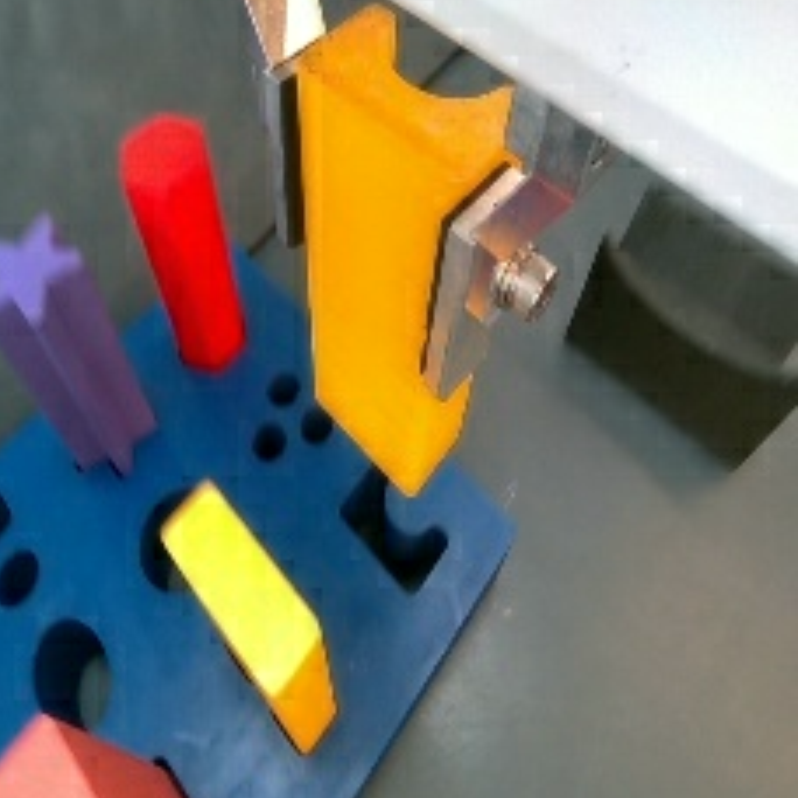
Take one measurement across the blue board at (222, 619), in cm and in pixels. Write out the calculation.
Physical size ≈ 22.8 cm
Edge pixels: (28, 428), (372, 767)
Size in pixels = √((372 − 28)² + (767 − 428)²) = 483 px
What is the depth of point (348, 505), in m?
0.29
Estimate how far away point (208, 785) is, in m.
0.23
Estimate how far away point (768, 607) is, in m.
0.30
